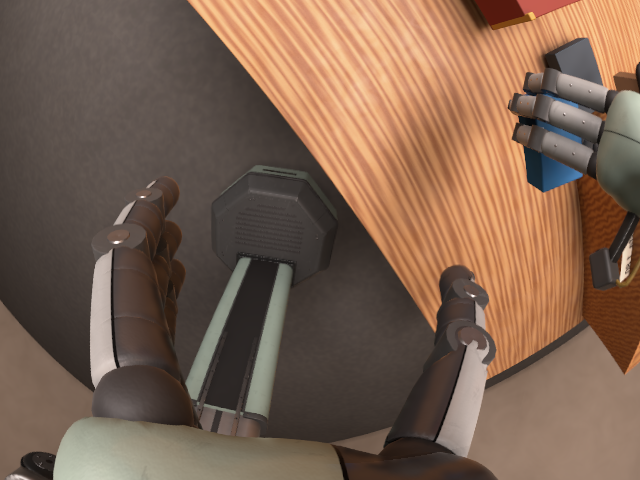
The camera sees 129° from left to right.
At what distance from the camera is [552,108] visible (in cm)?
13.3

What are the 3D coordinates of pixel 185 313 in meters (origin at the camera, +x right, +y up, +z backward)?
(-0.888, -0.485, -1.697)

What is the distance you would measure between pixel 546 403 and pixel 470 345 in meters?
2.793

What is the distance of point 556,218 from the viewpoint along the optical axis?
461 millimetres

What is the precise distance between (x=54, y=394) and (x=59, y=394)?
7.8 centimetres

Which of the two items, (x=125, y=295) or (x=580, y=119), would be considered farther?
(x=580, y=119)

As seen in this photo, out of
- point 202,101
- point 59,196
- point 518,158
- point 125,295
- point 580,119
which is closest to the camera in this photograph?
point 125,295

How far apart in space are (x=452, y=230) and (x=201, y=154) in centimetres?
112.7

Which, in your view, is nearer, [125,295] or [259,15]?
[125,295]

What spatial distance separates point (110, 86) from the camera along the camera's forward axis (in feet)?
3.298

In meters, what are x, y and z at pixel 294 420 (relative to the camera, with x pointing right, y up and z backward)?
(-0.248, -1.755, -2.383)

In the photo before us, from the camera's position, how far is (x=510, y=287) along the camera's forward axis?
1.804ft

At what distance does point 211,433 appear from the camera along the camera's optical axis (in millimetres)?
34

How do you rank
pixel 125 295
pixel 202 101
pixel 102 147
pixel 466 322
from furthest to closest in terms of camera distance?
1. pixel 102 147
2. pixel 202 101
3. pixel 466 322
4. pixel 125 295

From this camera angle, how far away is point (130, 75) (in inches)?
38.97

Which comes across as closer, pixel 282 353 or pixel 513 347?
pixel 513 347

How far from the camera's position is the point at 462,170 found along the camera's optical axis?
430mm

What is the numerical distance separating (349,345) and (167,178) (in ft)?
6.002

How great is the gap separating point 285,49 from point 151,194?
36.5 cm

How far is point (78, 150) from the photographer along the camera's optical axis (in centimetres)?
115.9

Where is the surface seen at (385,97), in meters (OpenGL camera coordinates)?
(0.098, 0.213, -0.382)

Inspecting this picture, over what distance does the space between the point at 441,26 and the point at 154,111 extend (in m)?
1.262

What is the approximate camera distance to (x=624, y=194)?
10.0cm
